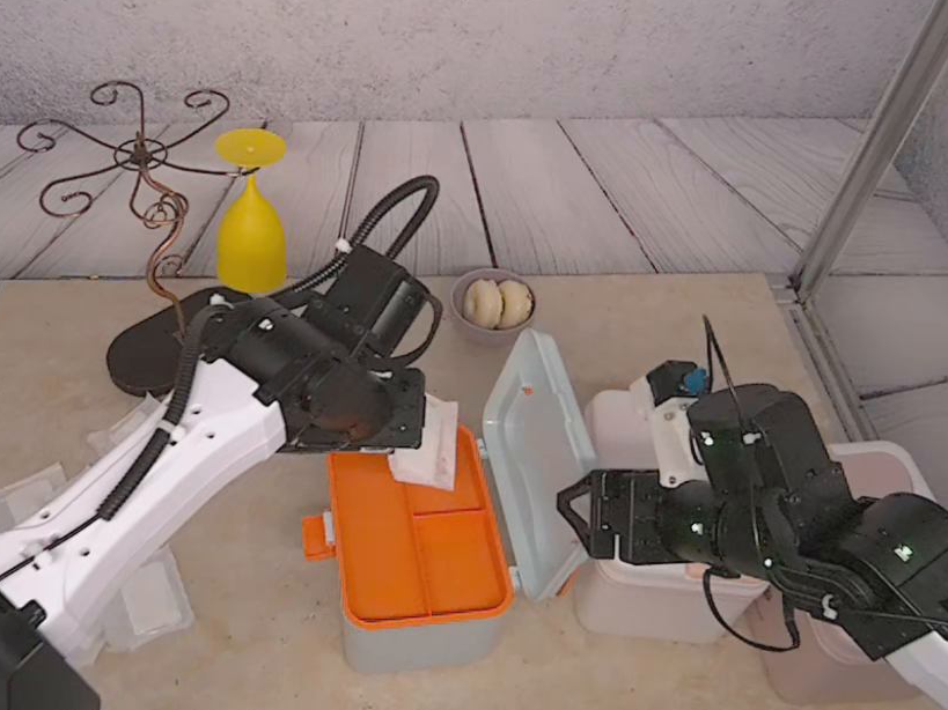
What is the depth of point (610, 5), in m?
0.97
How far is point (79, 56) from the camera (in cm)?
101.4
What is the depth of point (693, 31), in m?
0.99
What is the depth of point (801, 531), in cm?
51.1
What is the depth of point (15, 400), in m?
1.11
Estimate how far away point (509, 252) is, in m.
1.24
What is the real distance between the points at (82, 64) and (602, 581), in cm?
80.1
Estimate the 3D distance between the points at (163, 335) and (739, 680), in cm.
77.6
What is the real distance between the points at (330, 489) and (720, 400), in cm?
42.0
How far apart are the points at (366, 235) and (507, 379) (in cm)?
31.6
